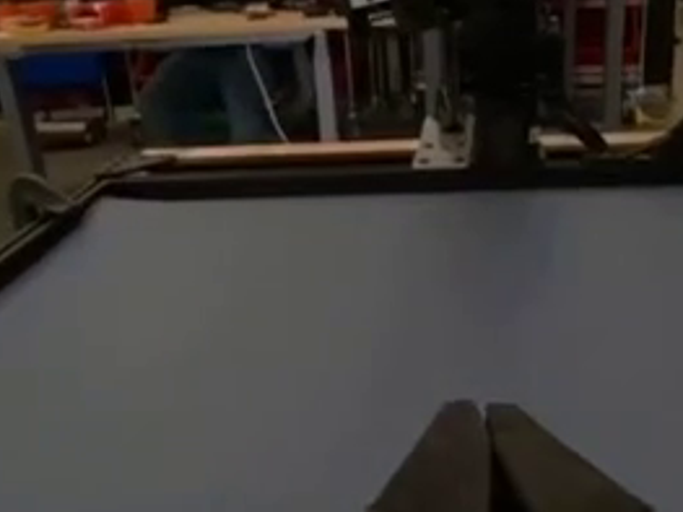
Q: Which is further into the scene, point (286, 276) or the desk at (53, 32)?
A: the desk at (53, 32)
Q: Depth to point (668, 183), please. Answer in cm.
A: 70.9 cm
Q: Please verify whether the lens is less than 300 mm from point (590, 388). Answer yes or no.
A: no
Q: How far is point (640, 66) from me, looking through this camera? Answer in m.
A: 4.350 m
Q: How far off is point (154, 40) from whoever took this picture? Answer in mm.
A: 2877 mm
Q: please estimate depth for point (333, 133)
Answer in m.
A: 3.132 m
